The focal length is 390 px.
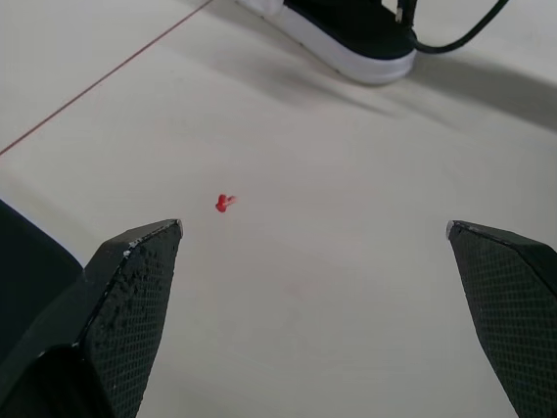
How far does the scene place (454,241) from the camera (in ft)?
0.332

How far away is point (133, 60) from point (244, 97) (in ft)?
0.295

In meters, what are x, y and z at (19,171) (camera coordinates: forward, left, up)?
(0.218, 0.148, 0.021)

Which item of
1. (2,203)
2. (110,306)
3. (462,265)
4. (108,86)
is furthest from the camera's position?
(108,86)

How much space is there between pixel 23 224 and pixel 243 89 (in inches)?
6.61

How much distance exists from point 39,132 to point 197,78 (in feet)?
0.365

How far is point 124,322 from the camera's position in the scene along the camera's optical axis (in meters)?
0.067

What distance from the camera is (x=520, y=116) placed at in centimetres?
31.6

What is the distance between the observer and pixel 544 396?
6.5 cm

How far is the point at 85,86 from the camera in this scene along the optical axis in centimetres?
26.6

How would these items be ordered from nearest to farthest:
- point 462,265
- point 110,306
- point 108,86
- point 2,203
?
1. point 110,306
2. point 462,265
3. point 2,203
4. point 108,86

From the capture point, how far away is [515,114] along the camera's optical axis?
0.317 meters

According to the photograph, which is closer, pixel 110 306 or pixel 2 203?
pixel 110 306

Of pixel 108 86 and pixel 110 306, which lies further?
pixel 108 86

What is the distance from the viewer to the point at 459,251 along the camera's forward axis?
98mm

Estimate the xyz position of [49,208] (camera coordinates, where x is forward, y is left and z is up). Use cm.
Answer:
(20.6, 12.3, 0.1)

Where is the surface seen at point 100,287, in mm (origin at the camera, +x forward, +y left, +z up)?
(63, 29, -13)

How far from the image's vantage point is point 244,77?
11.52 inches

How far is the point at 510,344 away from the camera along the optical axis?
0.075 m

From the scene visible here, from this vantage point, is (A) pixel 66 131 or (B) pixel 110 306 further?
(A) pixel 66 131

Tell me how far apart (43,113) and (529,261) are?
0.906 ft

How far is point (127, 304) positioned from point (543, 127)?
13.99 inches
